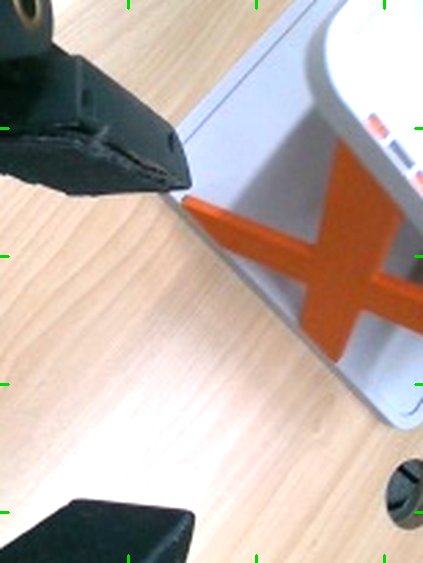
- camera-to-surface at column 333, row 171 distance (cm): 24.6
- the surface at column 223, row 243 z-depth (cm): 35.0
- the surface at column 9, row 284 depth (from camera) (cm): 31.6
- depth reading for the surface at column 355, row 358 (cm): 39.7
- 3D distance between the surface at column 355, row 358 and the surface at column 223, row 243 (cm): 12.4
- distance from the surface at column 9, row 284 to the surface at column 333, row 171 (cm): 17.8
